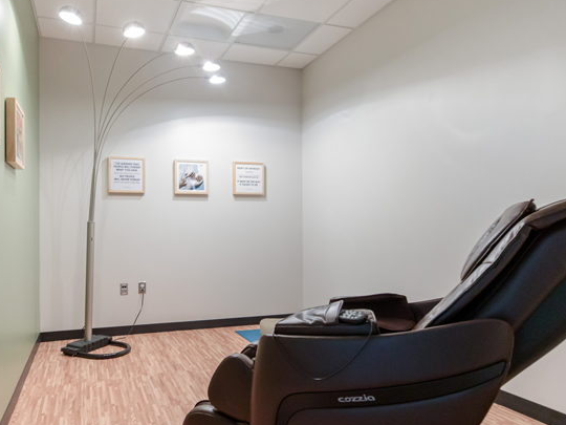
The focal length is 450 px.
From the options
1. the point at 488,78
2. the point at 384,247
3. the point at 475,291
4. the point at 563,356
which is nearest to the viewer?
the point at 475,291

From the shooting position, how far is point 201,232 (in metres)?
4.20

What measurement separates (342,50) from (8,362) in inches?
136

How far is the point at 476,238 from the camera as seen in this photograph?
2566 millimetres

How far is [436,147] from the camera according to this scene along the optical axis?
2.92m

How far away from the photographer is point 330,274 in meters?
4.07

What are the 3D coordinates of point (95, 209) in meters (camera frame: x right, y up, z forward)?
(-1.66, 0.02, 3.85)

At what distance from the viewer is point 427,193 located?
2968 millimetres

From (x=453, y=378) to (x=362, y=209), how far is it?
8.07ft

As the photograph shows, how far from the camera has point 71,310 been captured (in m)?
3.70

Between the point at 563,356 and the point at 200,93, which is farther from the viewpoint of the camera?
the point at 200,93

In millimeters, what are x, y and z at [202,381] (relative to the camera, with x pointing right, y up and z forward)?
(-499, -1051, 2662)

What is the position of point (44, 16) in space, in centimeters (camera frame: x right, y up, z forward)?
(-183, 149, 343)

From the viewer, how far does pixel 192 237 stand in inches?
164

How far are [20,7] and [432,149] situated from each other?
2675 millimetres

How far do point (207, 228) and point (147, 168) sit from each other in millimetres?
775

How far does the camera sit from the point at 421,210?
3.00m

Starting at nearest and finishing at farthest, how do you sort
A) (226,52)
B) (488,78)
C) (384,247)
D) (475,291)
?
(475,291) < (488,78) < (384,247) < (226,52)

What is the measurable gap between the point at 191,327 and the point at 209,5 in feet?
8.90

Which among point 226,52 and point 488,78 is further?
point 226,52

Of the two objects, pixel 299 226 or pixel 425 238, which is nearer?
pixel 425 238

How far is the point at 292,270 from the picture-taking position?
14.9ft

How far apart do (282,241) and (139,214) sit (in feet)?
4.69
